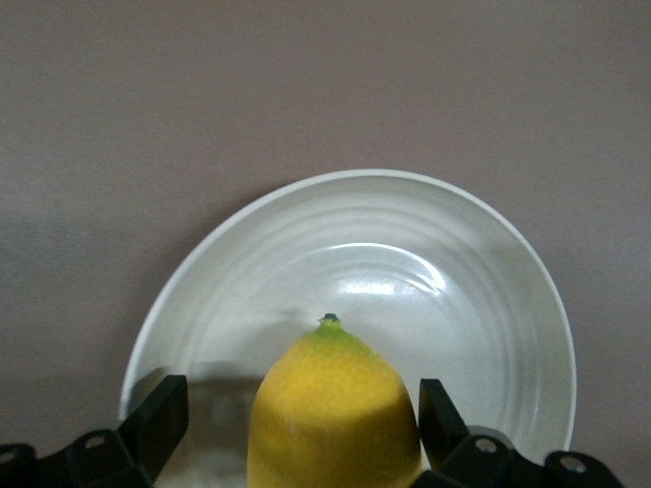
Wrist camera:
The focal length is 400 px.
is the plate @ <448, 304> behind the spot at <410, 463> depth-wise -> Yep.
Report the point-to-point distance between the plate @ <448, 304> and the lemon @ <334, 417>. A rough figure will do. -> 0.08 m.
Find the distance between the lemon @ <334, 417> and the camera. A rough figure will do. -> 0.12 m.
Tell me the distance between the camera and the spot at <410, 159>. A rough figure will do. -> 0.19 m.
distance from camera to the spot at <530, 262>? A rough figure will do. -> 0.17 m.
For this image, is the spot at <381, 31> less than 0.075 m away from the camera? -> Nope.
Along the viewing direction, how far away is the spot at <472, 205>? A rough figure will do. -> 0.17 m.
